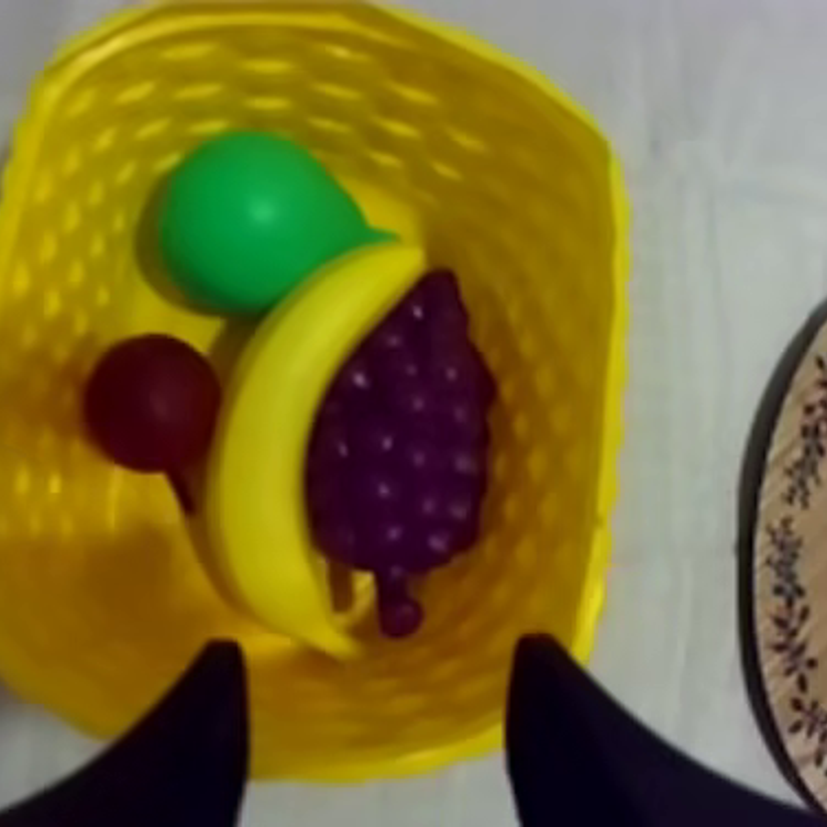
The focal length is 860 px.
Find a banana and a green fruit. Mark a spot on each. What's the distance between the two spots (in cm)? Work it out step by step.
Banana: at (265, 561), depth ≈ 28.5 cm
Green fruit: at (260, 214), depth ≈ 29.2 cm
Gap across the image ≈ 12.0 cm
Depth gap = 29.2 - 28.5 = 0.7 cm
Distance = √(gap across the image² + depth gap²) = √(12.0² + 0.7²) = 12.0 cm
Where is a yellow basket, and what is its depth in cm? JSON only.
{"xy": [86, 608], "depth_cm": 26.5}
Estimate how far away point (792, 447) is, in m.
0.34
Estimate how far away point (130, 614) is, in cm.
28.4
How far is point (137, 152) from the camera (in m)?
0.29
